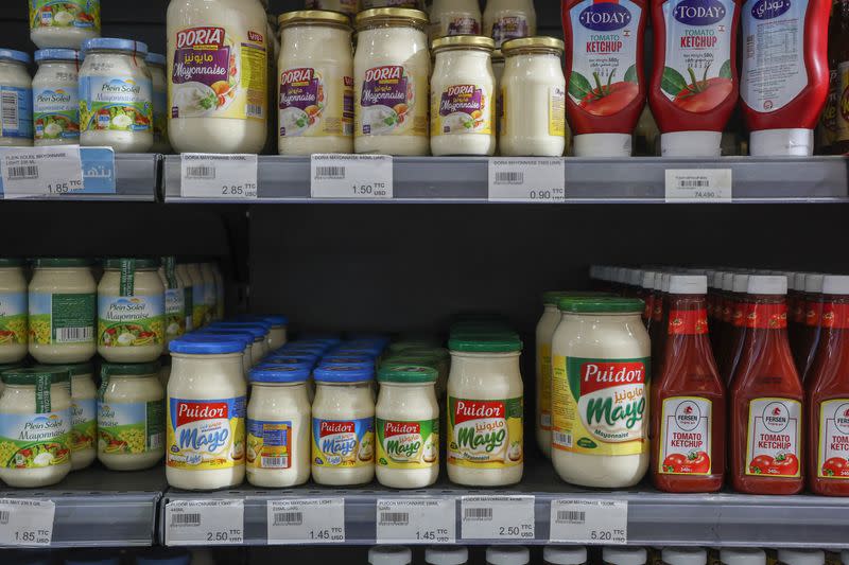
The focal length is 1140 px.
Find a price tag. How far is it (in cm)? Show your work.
Location: (351, 177)
Endpoints: (310, 175), (393, 178)
Size in pixels = √((393 − 310)² + (178 − 175)²) = 83 px
True size ≈ 7.3 cm
Depth = focal length × true size ÷ size in pixels = 1140 × 7.3 ÷ 83 = 100.3 cm
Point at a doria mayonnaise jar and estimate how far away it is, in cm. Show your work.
Location: (392, 83)
Endpoints: (391, 154), (392, 7)
Size in pixels = √((392 − 391)² + (154 − 7)²) = 147 px
True size ≈ 13.4 cm
Depth = focal length × true size ÷ size in pixels = 1140 × 13.4 ÷ 147 = 103.9 cm
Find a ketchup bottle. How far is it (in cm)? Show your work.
Location: (688, 398)
Endpoints: (688, 277), (688, 491)
Size in pixels = 491 − 277 = 214 px
True size ≈ 19.5 cm
Depth = focal length × true size ÷ size in pixels = 1140 × 19.5 ÷ 214 = 103.9 cm
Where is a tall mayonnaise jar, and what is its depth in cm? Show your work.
Location: (601, 391)
Endpoints: (601, 298), (601, 487)
Size in pixels = 487 − 298 = 189 px
True size ≈ 17.1 cm
Depth = focal length × true size ÷ size in pixels = 1140 × 17.1 ÷ 189 = 103.1 cm
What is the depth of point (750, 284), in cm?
102.6
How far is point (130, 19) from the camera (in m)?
1.343
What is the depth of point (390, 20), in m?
1.048
